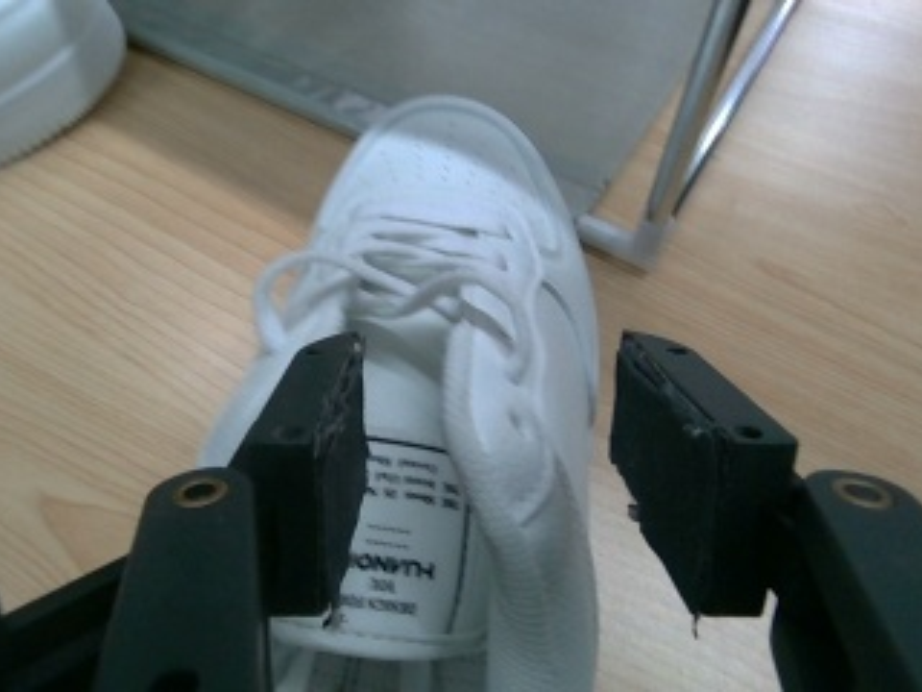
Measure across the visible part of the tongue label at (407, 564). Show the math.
Real size ≈ 3.9 cm
Edges: (393, 635), (431, 448)
Apparent size = √((431 - 393)² + (635 - 448)²) = 191 px
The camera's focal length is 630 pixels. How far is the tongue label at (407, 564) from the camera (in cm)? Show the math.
Depth = focal length × real size / apparent size = 630 × 3.9 / 191 = 12.9 cm
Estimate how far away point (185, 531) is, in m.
0.062
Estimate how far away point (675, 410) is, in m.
0.080
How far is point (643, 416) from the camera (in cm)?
9.0
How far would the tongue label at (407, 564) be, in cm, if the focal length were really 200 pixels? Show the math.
Depth = focal length × real size / apparent size = 200 × 3.9 / 191 = 4.1 cm
